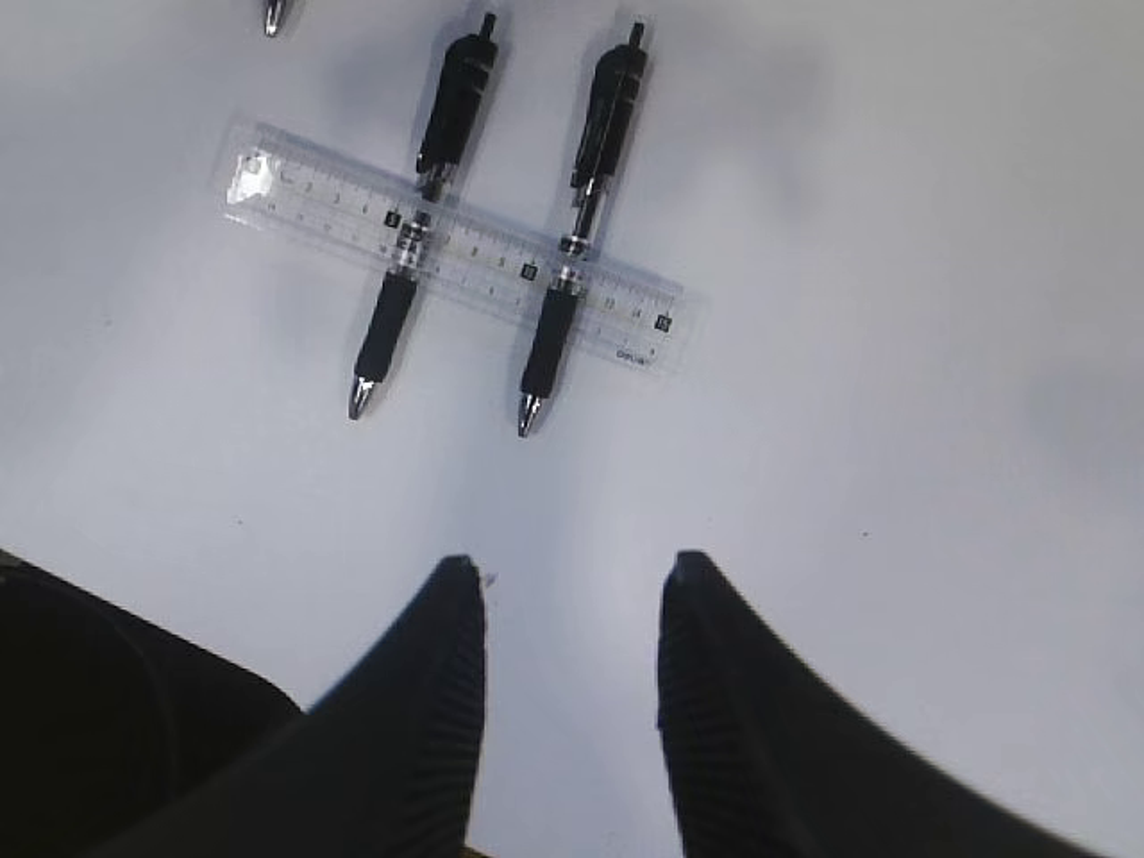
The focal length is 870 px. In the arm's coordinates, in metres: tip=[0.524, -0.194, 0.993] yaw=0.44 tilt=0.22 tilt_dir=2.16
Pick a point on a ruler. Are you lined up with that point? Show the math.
Ruler: pixel (460, 243)
Spot straight below the gripper: (574, 352)
Gap right in the picture: about -0.039 m
Gap up in the picture: about 0.038 m
Picture right, in the arm's axes = (cos(yaw), sin(yaw)) = (cos(0.44), sin(0.44)) = (0.905, 0.426)
Picture up, in the arm's axes = (-sin(yaw), cos(yaw)) = (-0.426, 0.905)
Move = gap right * picture right + gap up * picture up = -0.039 * (0.905, 0.426) + 0.038 * (-0.426, 0.905) = (-0.051, 0.018) m
New position = tip + move = (0.524, -0.194) + (-0.051, 0.018) = (0.473, -0.176) m
Length of the move = sqrt((-0.051)^2 + 0.018^2) = 0.054 m
Lined up (within 0.02 m)? 0.054 >= 0.02, so no
